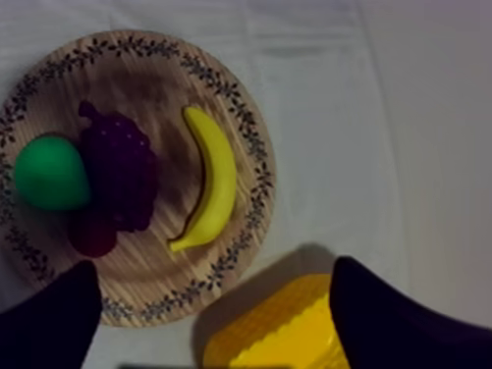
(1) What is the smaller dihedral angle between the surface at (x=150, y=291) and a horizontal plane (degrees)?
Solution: 8
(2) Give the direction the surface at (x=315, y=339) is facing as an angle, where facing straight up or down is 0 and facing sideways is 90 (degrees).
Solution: 1
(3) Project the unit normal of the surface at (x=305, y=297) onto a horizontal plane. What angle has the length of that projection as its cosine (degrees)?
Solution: 8
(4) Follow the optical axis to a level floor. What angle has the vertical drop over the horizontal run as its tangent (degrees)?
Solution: 63
